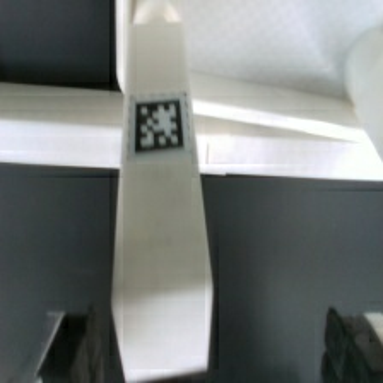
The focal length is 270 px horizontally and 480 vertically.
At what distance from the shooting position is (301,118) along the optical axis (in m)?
0.205

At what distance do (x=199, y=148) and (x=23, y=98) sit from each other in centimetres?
13.0

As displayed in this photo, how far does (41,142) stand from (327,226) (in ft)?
0.872

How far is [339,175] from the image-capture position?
224mm

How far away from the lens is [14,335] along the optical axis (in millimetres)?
304

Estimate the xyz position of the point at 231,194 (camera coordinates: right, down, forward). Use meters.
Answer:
(0.036, 0.003, 0.256)

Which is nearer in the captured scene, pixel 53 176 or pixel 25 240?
pixel 53 176

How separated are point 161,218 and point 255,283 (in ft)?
0.746

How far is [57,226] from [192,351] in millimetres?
204

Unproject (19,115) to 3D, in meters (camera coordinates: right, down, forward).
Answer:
(-0.121, -0.029, 0.188)

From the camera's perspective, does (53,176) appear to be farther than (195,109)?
Yes

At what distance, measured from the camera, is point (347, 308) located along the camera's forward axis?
33.6 cm

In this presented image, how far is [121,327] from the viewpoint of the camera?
0.090 metres

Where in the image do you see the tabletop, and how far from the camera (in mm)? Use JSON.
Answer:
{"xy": [52, 141], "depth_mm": 191}

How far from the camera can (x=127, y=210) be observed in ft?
0.329

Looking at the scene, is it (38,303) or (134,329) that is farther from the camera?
(38,303)

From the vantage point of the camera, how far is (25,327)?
0.987 ft

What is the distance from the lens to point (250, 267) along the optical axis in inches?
11.61
